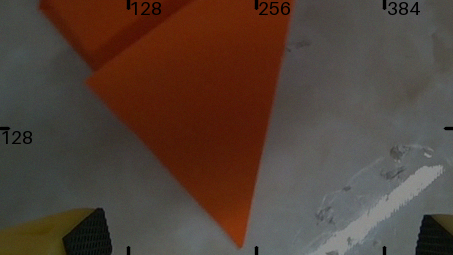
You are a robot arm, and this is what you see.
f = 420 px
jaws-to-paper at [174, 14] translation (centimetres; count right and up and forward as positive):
[-3, 3, 6]
